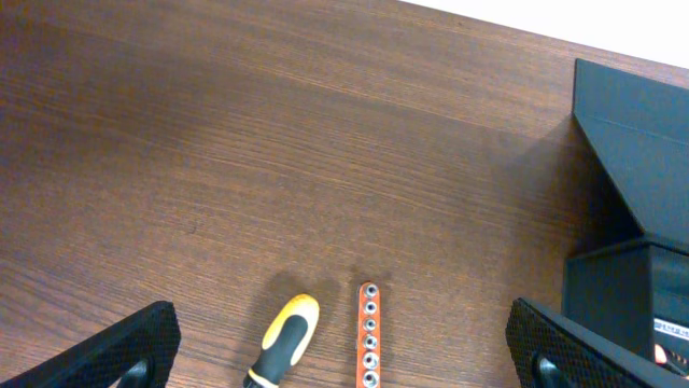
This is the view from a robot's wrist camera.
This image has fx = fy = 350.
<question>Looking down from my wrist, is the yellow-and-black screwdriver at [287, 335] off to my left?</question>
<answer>yes</answer>
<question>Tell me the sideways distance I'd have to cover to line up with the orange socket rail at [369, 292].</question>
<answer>1.9 centimeters right.</answer>
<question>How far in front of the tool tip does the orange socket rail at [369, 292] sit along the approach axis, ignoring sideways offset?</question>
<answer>Around 14.0 centimeters to go.</answer>
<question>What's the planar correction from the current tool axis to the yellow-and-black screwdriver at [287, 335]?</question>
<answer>It's 4.1 centimeters left and 12.5 centimeters down.</answer>
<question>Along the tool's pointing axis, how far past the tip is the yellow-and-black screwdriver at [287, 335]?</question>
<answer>10.6 centimeters from the fingertips.</answer>
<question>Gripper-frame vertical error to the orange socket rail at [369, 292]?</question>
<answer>You'd move 11.5 centimeters down.</answer>
